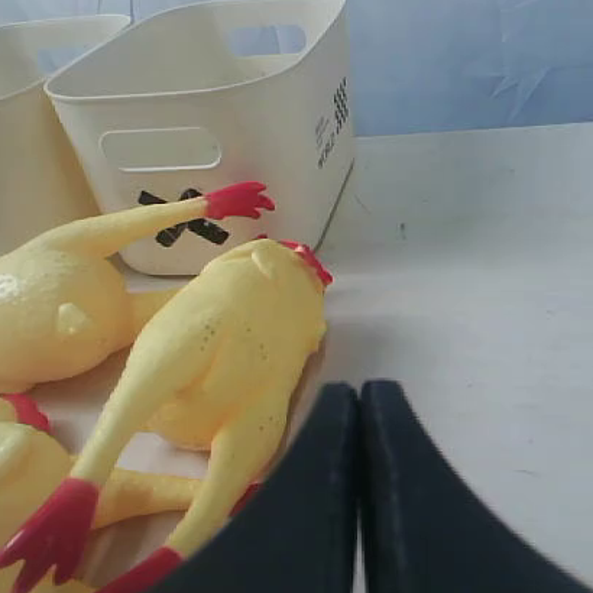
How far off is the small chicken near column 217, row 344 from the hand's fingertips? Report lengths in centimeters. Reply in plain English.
21.9 centimeters.
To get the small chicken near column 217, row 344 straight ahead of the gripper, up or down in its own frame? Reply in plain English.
Shift down.
